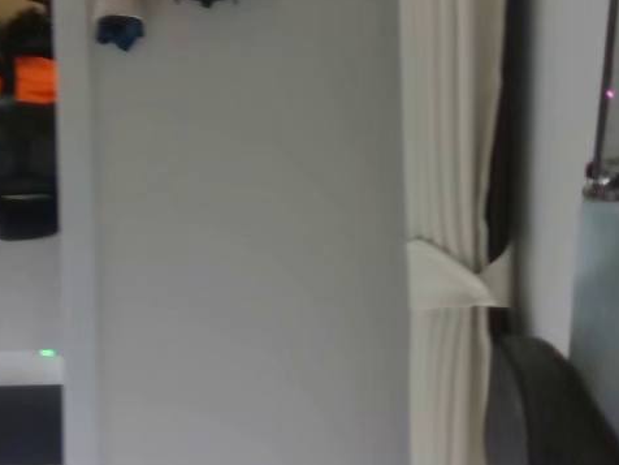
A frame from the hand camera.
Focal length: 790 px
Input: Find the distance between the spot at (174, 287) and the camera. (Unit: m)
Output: 1.55 metres
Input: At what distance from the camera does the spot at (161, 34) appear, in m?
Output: 1.50 metres
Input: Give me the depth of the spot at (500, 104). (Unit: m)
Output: 1.20 metres
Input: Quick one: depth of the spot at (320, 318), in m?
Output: 1.52 metres
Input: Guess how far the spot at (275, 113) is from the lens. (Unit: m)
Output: 1.49 metres
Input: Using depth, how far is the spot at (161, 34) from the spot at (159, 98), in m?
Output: 0.12 metres
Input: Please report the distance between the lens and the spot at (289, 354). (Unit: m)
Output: 1.54 metres
